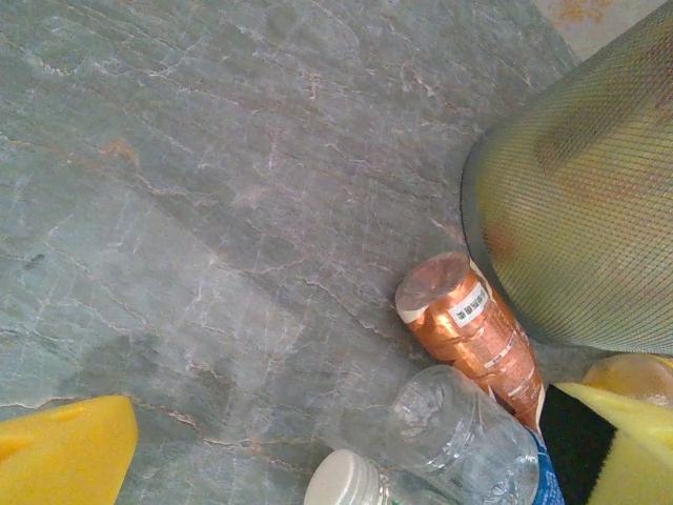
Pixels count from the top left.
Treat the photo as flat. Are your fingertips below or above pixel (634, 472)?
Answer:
above
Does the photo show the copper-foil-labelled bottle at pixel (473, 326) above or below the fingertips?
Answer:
above
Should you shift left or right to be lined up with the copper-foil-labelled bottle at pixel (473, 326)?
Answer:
right
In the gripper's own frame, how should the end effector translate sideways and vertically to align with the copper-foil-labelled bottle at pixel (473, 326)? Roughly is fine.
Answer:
right: 8 cm, down: 7 cm
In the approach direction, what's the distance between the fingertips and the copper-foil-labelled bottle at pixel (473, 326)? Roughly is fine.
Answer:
13 cm
